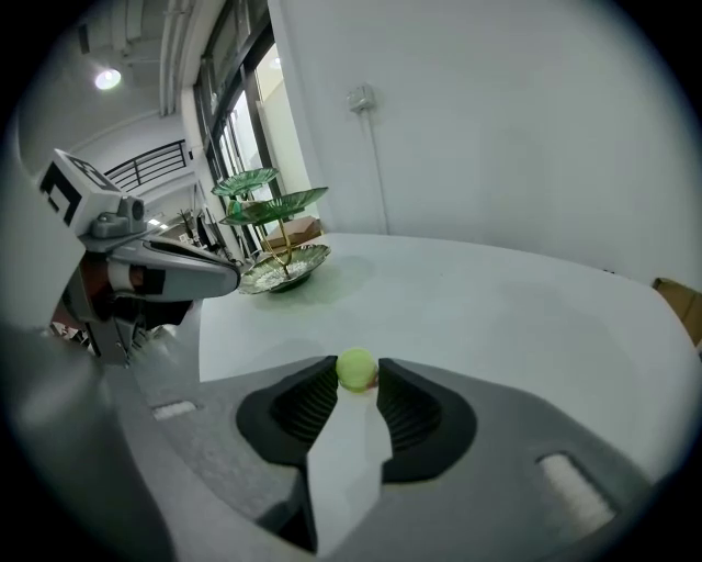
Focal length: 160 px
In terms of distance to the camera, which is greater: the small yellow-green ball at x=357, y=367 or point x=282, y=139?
Point x=282, y=139.
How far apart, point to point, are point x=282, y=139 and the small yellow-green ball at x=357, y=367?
1.724 m.
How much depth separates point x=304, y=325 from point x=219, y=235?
2.706 m.
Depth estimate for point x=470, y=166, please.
0.358 m.
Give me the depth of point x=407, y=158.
0.455 m.
